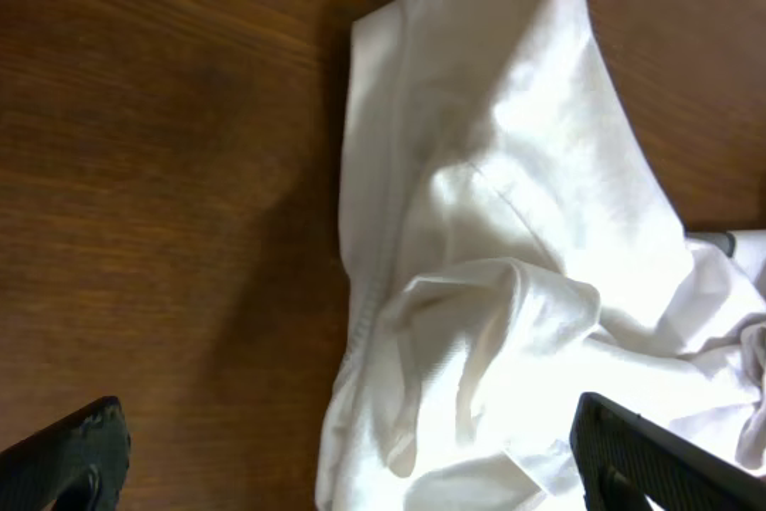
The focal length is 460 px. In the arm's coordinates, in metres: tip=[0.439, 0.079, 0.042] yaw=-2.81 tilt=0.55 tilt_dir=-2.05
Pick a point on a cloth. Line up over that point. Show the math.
Cloth: at (539, 293)
Going straight down, the gripper lands at: (279, 348)
Error right in the image ~ 0.059 m
Error up in the image ~ 0.022 m
Image right, in the arm's axes = (cos(yaw), sin(yaw)) = (cos(-2.81), sin(-2.81)) = (-0.946, -0.326)
Image up, in the arm's axes = (-sin(yaw), cos(yaw)) = (0.326, -0.946)
Move = error right * image right + error up * image up = 0.059 * (-0.946, -0.326) + 0.022 * (0.326, -0.946) = (-0.049, -0.040) m
Target = tip + move = (0.439, 0.079) + (-0.049, -0.040) = (0.390, 0.039) m
Length of the move = sqrt((-0.049)**2 + (-0.040)**2) = 0.063 m
Already lined up (within 0.02 m)? 0.063 >= 0.02, so no
